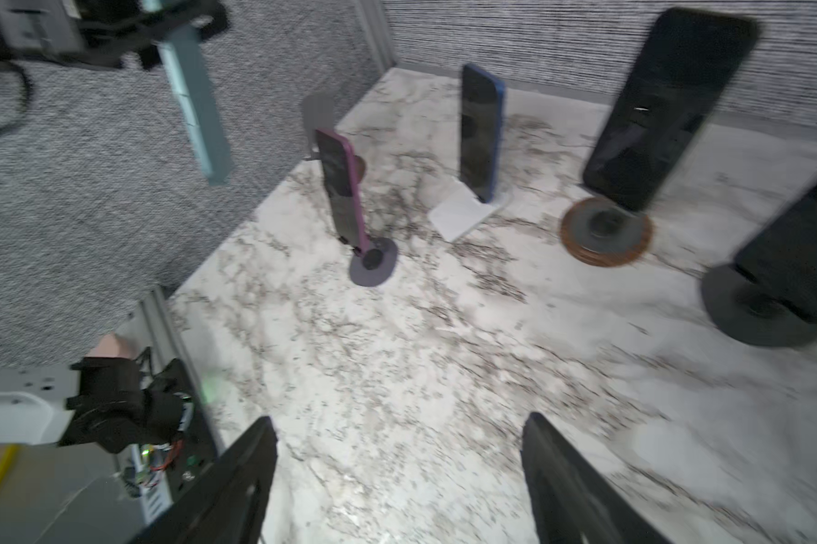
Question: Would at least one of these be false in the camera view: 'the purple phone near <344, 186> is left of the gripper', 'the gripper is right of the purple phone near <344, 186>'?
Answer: No.

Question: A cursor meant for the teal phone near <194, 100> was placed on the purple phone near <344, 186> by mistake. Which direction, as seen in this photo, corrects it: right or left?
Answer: Left.

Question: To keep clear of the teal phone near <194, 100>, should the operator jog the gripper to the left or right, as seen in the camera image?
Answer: Right.

